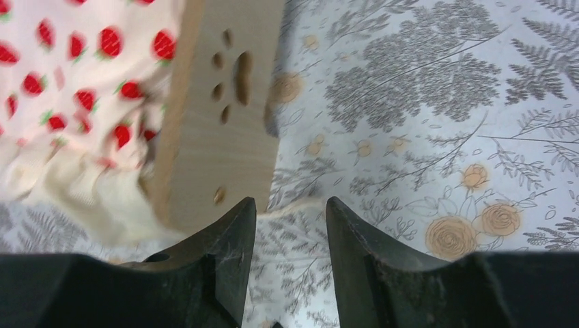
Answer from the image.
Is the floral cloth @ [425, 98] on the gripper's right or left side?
Right, judging by the image.

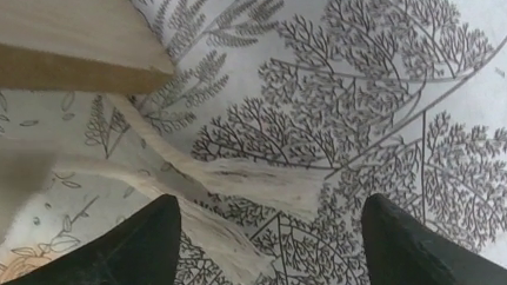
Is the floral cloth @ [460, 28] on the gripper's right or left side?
Right, judging by the image.

